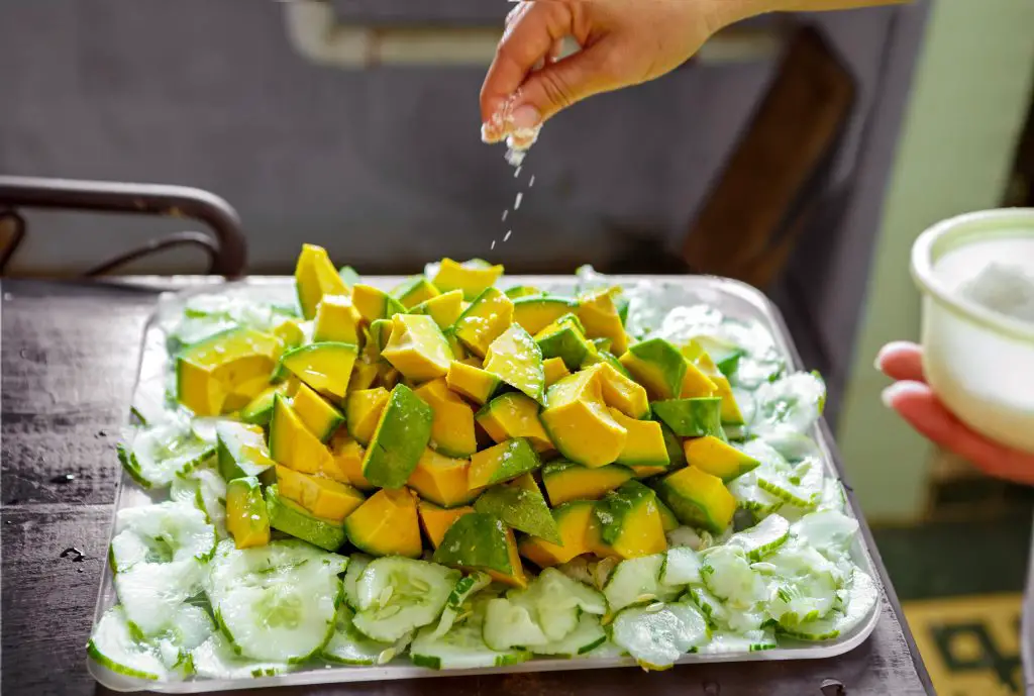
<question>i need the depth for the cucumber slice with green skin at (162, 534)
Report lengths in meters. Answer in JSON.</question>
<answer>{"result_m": 0.682}</answer>
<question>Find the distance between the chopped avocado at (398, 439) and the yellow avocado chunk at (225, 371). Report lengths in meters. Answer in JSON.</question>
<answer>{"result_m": 0.123}</answer>
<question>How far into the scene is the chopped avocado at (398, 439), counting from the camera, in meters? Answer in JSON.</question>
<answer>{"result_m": 0.672}</answer>
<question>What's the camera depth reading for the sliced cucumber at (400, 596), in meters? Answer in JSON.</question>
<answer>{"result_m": 0.662}</answer>
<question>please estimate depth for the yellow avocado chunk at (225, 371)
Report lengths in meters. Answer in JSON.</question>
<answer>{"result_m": 0.746}</answer>
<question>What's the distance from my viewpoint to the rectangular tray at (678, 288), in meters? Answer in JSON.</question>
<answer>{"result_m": 0.859}</answer>
